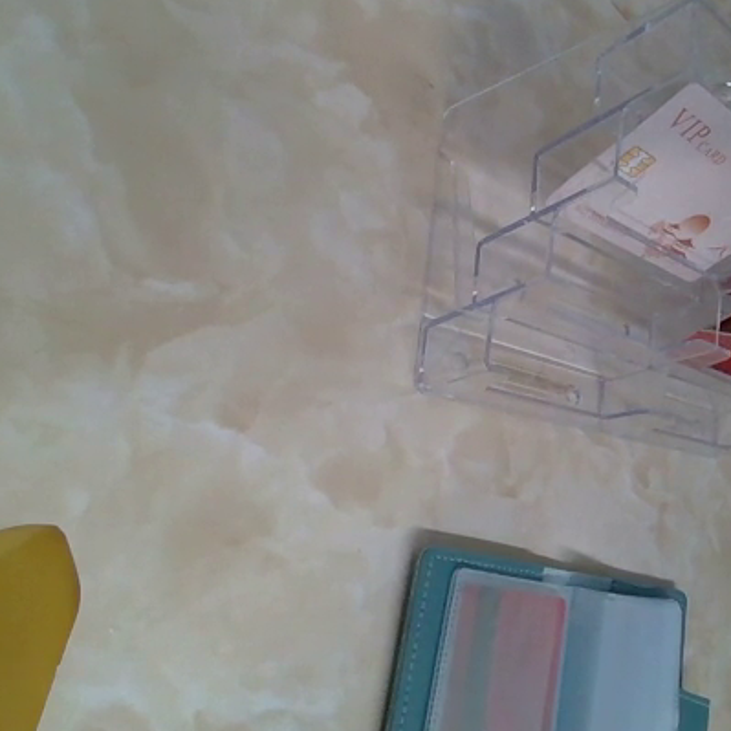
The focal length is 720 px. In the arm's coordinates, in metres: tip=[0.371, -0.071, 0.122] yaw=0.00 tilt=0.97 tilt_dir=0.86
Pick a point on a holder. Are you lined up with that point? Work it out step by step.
Holder: at (541, 653)
Where the gripper would land if lowered vertically: (120, 519)
Gap right in the image ≈ 0.144 m
Gap up in the image ≈ -0.050 m
Image right, in the arm's axes = (cos(yaw), sin(yaw)) = (cos(0.00), sin(0.00)) = (1.000, 0.000)
Image up, in the arm's axes = (-sin(yaw), cos(yaw)) = (0.000, 1.000)
Move = gap right · image right + gap up · image up = 0.144 · (1.000, 0.000) + (-0.050) · (0.000, 1.000) = (0.144, -0.050) m
Goal = tip + move = (0.371, -0.071) + (0.144, -0.050) = (0.515, -0.121) m
Length of the move = √(0.144² + (-0.050)²) = 0.152 m
Lined up (within 0.02 m)? 0.152 ≥ 0.02, so no
